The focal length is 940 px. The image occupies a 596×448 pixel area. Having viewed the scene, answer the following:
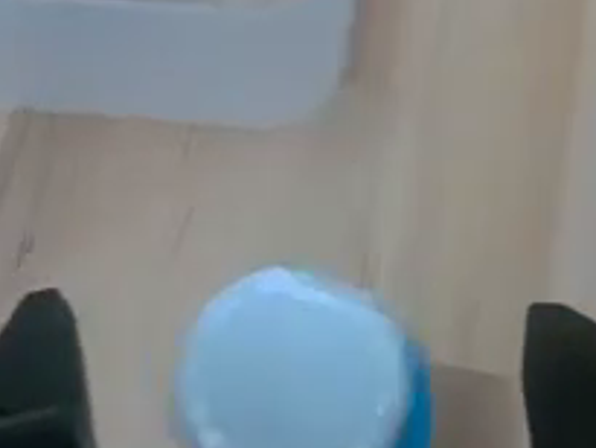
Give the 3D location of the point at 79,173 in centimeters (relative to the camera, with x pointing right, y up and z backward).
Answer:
(-5.1, 1.2, -22.4)

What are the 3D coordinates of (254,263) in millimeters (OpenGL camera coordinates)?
(-9, -9, -213)

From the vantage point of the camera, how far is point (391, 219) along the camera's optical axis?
212 millimetres

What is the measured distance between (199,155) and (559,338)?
0.456 feet

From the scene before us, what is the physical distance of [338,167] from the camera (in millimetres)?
217

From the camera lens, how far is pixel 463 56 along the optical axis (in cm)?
22.2

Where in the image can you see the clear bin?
(33, 13)

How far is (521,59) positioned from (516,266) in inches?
1.99

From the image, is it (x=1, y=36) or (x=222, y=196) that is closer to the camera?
(x=1, y=36)

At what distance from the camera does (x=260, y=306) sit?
0.109 meters

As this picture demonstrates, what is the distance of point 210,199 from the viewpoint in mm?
218

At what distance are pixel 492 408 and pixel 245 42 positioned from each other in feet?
0.317

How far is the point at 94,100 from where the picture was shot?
22.1cm

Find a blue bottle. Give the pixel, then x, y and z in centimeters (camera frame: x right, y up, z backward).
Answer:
[303,400], at (0.1, -1.9, -10.5)

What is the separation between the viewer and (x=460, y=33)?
0.224 metres

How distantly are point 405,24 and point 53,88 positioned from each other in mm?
84

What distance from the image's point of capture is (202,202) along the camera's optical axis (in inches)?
8.60

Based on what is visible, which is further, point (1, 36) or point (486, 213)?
point (486, 213)
